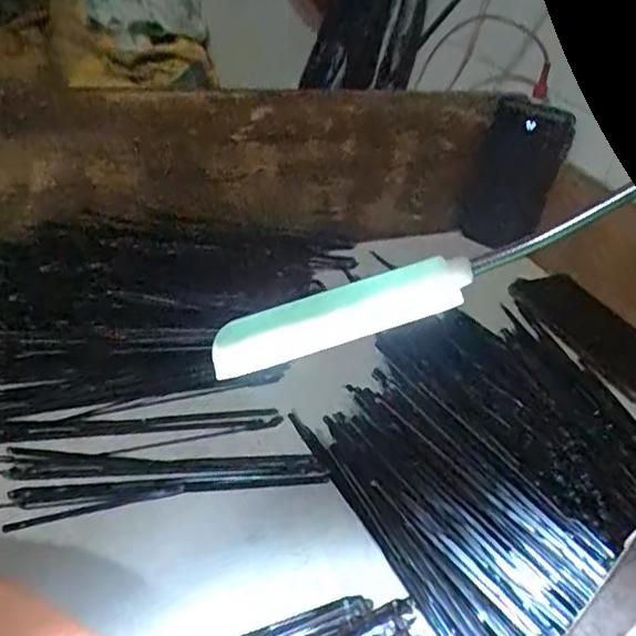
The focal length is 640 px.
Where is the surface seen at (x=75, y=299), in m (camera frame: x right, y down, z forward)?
(-0.187, -0.014, 0.497)

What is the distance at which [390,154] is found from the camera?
24.53 inches

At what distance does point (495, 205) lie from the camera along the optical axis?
67.3cm

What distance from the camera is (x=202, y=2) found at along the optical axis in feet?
4.633

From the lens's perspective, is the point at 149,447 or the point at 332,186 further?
the point at 332,186

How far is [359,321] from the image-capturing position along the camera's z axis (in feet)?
0.696

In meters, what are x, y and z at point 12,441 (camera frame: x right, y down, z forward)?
(-0.190, 0.077, 0.400)

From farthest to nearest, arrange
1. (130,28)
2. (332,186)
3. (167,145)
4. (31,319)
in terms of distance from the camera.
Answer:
(130,28), (332,186), (167,145), (31,319)

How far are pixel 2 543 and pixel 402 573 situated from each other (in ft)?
0.729

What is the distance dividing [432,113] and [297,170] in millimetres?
138

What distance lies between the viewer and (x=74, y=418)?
1.378 ft

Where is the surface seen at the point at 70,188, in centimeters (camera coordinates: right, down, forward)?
(-20.5, -10.7, 53.3)

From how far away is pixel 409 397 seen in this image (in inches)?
16.93

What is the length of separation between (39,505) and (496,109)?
1.671ft

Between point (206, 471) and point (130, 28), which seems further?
point (130, 28)

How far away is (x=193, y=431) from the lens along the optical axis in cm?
43.4

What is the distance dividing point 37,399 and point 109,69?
1.113 metres

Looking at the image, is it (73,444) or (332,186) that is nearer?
(73,444)

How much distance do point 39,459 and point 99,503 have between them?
5.0 centimetres

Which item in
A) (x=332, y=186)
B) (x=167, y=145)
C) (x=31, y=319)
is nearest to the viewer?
(x=31, y=319)

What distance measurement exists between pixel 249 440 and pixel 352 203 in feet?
1.012

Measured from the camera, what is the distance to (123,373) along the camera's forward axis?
0.451 meters

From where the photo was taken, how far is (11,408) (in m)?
0.422
